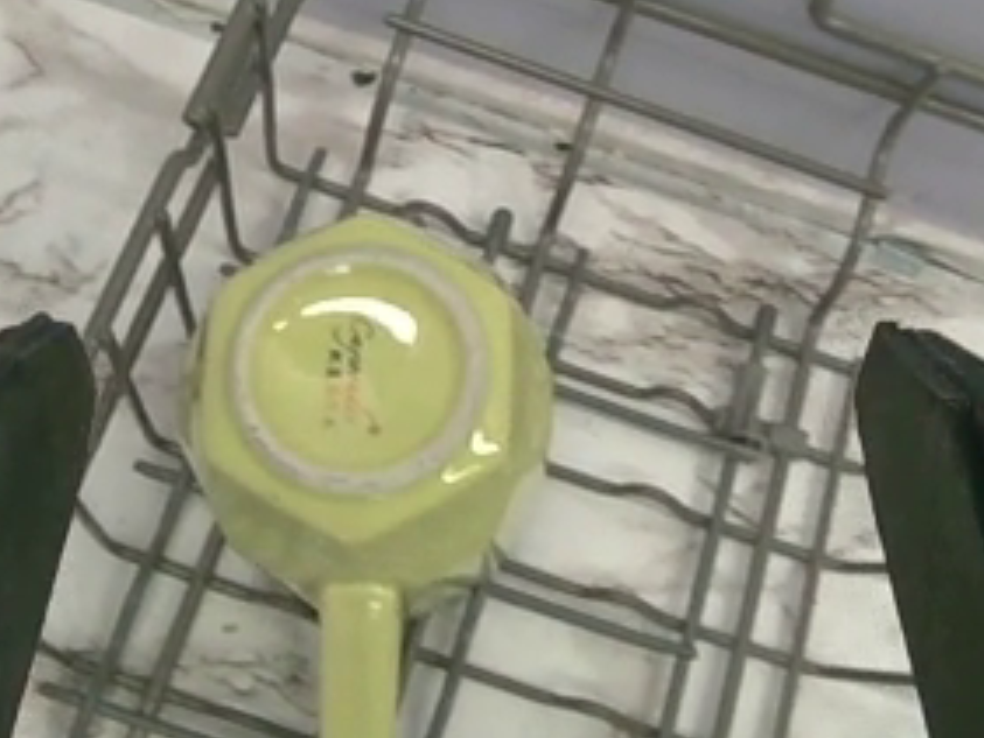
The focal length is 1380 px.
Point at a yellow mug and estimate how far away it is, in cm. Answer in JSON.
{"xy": [369, 431], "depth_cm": 25.5}
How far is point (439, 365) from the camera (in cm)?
26.1
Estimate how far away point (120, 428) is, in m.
0.364
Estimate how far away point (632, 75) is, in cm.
40.2
